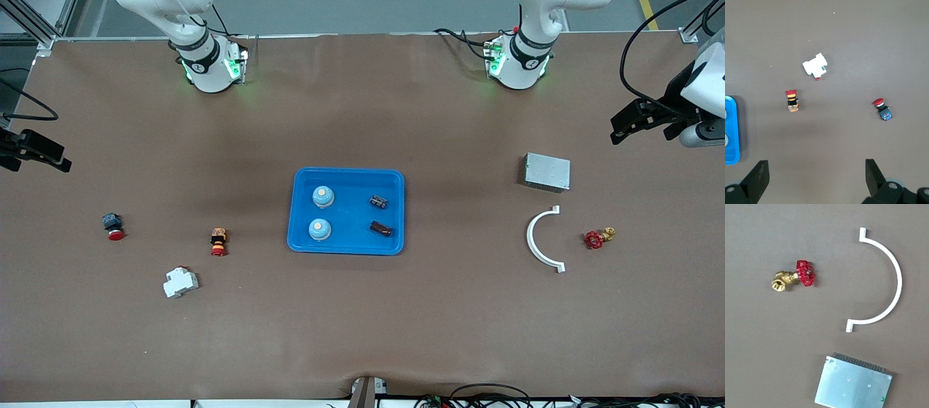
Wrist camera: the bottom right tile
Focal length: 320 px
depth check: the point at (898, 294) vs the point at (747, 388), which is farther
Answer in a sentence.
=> The point at (747, 388) is the farther one.
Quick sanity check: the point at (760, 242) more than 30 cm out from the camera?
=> yes
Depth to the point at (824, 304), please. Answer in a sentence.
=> I'd say 63.6 cm.
